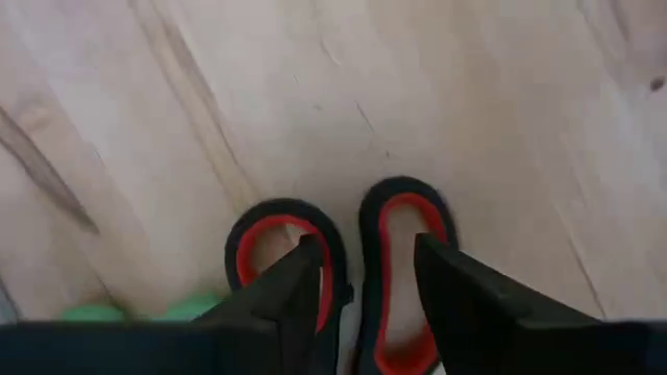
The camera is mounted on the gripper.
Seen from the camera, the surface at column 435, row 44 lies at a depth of 11 cm.
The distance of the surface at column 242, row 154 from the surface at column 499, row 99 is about 9 cm.
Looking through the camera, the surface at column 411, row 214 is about 12 cm away.
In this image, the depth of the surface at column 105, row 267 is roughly 12 cm.
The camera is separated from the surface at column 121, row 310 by 12 cm.
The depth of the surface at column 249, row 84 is 11 cm.
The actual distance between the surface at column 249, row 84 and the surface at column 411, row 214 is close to 7 cm.
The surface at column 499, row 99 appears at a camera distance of 11 cm.
